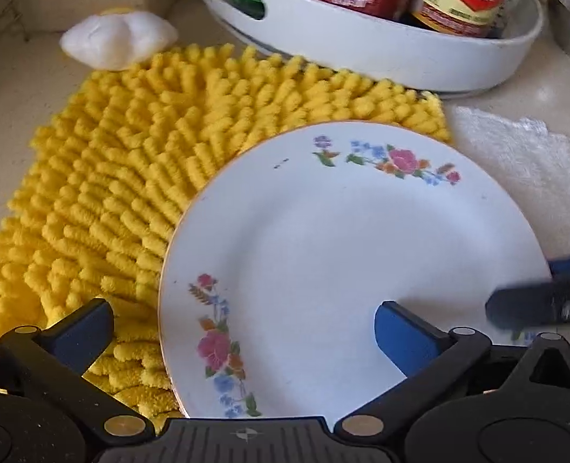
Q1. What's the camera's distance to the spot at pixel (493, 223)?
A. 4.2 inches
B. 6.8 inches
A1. B

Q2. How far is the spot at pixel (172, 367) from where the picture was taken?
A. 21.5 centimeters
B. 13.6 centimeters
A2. B

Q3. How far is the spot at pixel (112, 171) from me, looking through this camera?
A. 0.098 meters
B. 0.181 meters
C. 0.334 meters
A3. B

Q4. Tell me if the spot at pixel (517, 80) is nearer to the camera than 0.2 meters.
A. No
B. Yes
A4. A

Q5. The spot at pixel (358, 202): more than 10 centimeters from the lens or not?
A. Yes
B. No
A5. A

